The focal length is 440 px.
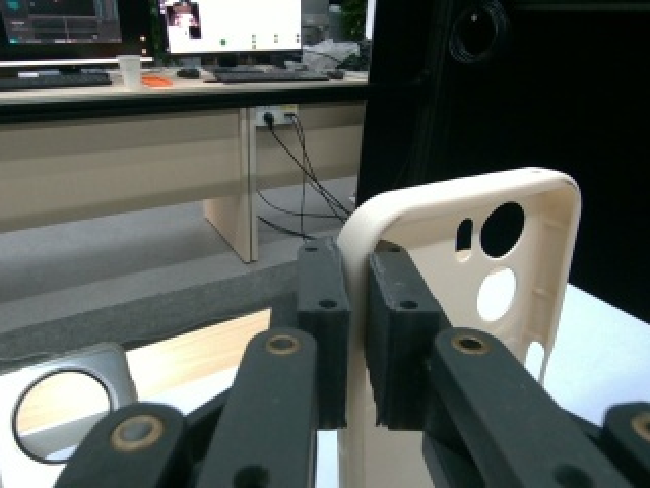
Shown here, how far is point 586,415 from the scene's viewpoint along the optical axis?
0.408m

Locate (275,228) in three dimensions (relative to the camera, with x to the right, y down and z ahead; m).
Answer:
(-0.257, -0.078, 2.270)

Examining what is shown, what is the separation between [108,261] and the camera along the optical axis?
6.349 ft

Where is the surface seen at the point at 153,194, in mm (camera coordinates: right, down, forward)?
(-638, -185, 1619)

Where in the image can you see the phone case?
[480, 255]

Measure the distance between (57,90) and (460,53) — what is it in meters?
1.220

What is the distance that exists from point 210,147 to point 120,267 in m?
0.701

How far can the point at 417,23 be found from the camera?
1350mm

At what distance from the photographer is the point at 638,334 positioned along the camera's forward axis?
518mm

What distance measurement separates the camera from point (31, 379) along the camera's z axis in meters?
0.250

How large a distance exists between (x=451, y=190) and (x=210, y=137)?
159.7 centimetres

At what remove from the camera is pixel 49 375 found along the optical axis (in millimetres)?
255

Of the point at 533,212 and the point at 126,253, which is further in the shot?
the point at 126,253

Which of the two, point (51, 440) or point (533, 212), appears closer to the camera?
point (533, 212)

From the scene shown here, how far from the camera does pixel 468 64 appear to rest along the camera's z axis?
50.72 inches

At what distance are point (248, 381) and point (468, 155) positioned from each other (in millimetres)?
1470

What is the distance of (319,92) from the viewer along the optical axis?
1.257m

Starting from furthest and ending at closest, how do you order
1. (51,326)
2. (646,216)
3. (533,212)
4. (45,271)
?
1. (45,271)
2. (51,326)
3. (646,216)
4. (533,212)
